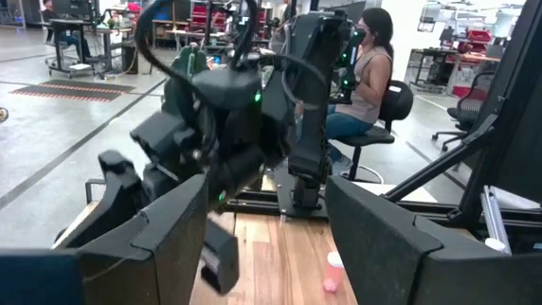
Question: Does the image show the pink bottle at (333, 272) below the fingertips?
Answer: yes

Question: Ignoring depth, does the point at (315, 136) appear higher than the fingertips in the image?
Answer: yes

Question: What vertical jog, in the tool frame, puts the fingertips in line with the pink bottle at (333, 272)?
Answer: down by 311 mm

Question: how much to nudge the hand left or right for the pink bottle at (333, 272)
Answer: right by 129 mm

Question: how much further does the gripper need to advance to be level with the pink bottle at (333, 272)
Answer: 286 mm

